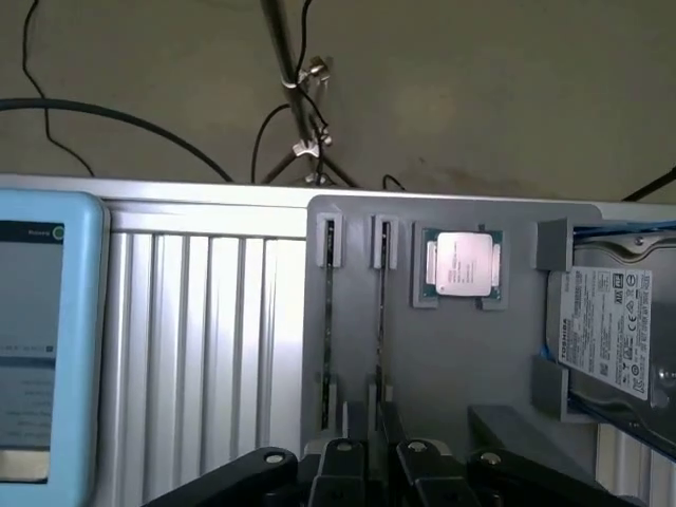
front-most of point (650,401), point (325,42): Point (650,401)
front-most of point (282,431), point (148,37): Point (282,431)
depth of point (249,150): 1.136 m
